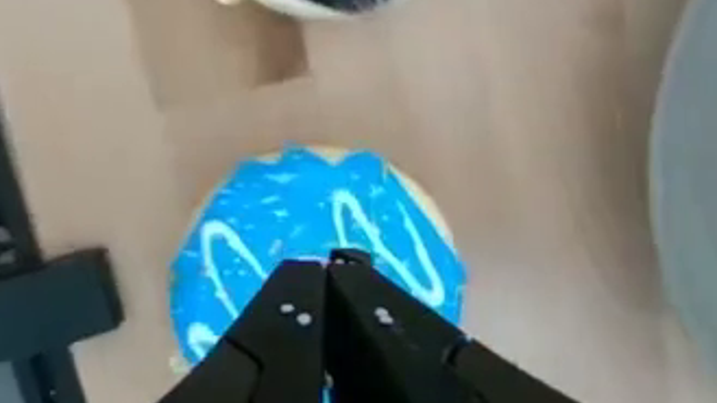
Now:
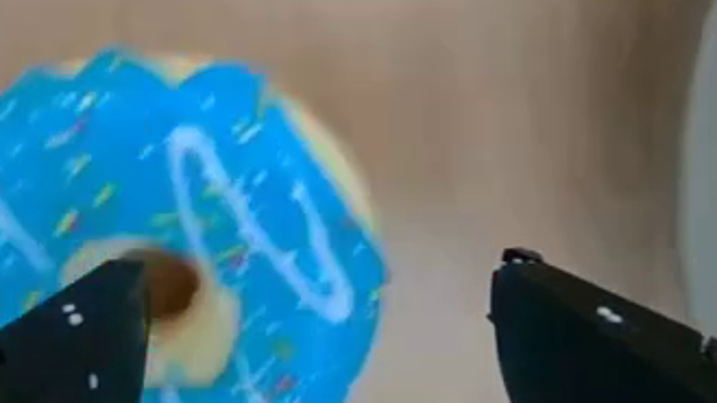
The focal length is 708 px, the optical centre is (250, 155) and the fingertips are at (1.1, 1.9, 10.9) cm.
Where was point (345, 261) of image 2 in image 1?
[439, 267]
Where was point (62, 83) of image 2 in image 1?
[270, 166]
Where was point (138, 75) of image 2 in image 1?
[314, 160]
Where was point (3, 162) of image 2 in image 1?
[239, 213]
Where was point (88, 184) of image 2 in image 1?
[287, 224]
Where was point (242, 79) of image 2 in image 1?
[371, 160]
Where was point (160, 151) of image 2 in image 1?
[327, 204]
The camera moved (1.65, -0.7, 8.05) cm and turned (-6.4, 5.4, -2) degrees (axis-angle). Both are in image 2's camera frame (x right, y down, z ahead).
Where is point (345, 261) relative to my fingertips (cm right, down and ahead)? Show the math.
In image 1: (439, 267)
Lens distortion: small
With the camera's turn undone = (439, 267) rotated by (6.4, -5.4, 2) degrees = (365, 191)
Shift in y = 191 - 261 = -70 px
Pixels from centre = 191 - 155 = 36 px
Depth = (focal length * move down - pixels from centre * move ahead) / shift = (708 * (-0.7) - 36 * 8.05) / (-70) = (-495.6 - 289.8) / (-70) = -785.4 / (-70) = 11.2 cm
Right of the camera = (x - centre x) * depth / focal length = (345 - 250) * 11.2 / 708 = 1.5 cm
Down from the camera = (y - centre y) * depth / focal length = (261 - 155) * 11.2 / 708 = 1.7 cm
Offset = (right, down, depth) - fingertips = (1.5, 1.7, 11.2) - (1.1, 1.9, 10.9) = (0.4, -0.2, 0.3) cm
Between the fingers? yes
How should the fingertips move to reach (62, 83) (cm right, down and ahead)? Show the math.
In image 1: (270, 166)
Lens distortion: small
With the camera's turn undone = (270, 166) rotated by (6.4, -5.4, 2) degrees = (204, 86)
Shift in x = 204 - 62 = 142 px
Pixels from centre = 204 - 250 = -46 px
Depth = (focal length * move right - pixels from centre * move ahead) / shift = (708 * 1.65 - (-46) * 8.05) / 142 = (1168.2 - (-370.3)) / 142 = 1538.5 / 142 = 10.8 cm
Right of the camera = (x - centre x) * depth / focal length = (62 - 250) * 10.8 / 708 = -2.9 cm
Down from the camera = (y - centre y) * depth / focal length = (83 - 155) * 10.8 / 708 = -1.1 cm
Offset = (right, down, depth) - fingertips = (-2.9, -1.1, 10.8) - (1.1, 1.9, 10.9) = (-4.0, -3.0, -0.1) cm
Between the fingers? no
